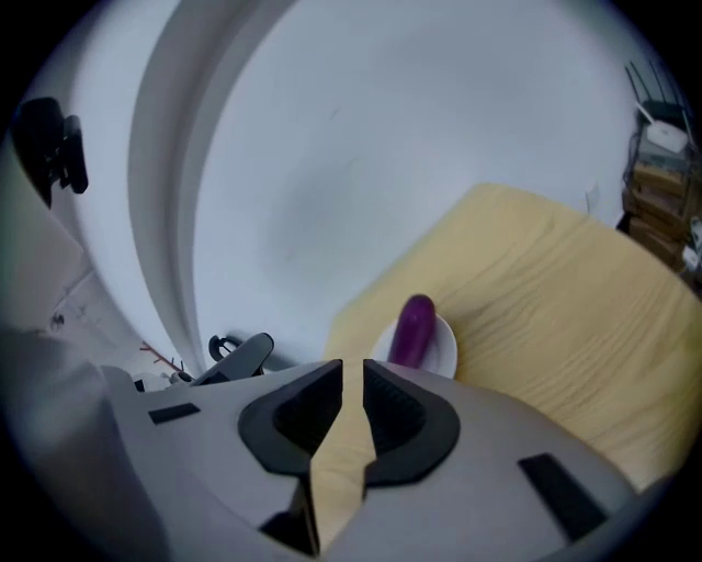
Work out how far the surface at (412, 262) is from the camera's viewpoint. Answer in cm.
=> 36.4 centimetres.
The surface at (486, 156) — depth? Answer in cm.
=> 25.4 centimetres.
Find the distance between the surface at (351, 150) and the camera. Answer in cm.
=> 29.6 centimetres.
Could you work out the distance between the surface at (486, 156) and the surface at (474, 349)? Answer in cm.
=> 39.8 centimetres.
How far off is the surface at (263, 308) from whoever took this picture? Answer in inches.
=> 25.2 inches.
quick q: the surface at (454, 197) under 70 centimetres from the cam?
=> Yes.
